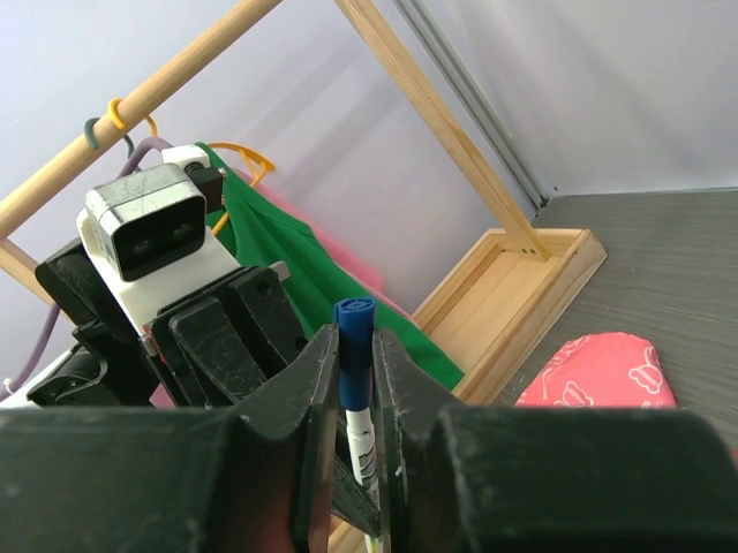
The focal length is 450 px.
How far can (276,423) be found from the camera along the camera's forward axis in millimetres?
71

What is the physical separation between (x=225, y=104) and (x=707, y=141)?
690mm

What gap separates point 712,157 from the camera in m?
0.61

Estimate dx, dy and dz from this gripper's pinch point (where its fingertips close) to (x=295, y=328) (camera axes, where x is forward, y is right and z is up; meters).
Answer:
(0.067, -0.030, -0.005)

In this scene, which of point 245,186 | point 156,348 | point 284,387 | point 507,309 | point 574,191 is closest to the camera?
point 284,387

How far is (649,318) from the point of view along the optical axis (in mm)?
537

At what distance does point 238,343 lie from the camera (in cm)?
20.1

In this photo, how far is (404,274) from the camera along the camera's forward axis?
0.86 metres

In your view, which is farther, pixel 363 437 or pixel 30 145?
pixel 30 145

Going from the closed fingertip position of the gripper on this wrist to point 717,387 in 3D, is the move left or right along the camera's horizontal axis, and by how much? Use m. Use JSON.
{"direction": "right", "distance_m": 0.342}

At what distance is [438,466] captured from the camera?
0.139ft

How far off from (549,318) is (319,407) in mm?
610

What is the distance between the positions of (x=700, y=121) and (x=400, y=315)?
47.0cm

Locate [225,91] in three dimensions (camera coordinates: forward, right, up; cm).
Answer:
(70.5, -21.5, 29.8)

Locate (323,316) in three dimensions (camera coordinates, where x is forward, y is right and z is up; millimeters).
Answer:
(638, -55, -49)

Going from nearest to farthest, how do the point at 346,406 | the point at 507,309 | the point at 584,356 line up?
the point at 346,406
the point at 584,356
the point at 507,309

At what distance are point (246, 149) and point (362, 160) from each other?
0.682ft

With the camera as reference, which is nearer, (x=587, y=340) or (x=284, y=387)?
(x=284, y=387)

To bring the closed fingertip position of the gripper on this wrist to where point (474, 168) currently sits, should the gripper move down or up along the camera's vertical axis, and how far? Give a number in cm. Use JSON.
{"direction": "up", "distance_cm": 18.7}

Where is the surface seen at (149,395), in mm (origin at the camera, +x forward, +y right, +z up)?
(304, -144, -77)

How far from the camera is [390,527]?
0.239 ft

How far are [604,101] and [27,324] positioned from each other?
3.029 ft

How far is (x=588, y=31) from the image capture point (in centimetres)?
60.4

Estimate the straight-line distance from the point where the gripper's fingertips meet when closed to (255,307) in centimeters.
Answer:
7.7

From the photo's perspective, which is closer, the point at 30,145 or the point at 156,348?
the point at 156,348

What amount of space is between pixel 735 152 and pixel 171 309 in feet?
2.31

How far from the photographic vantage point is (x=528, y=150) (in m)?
0.87
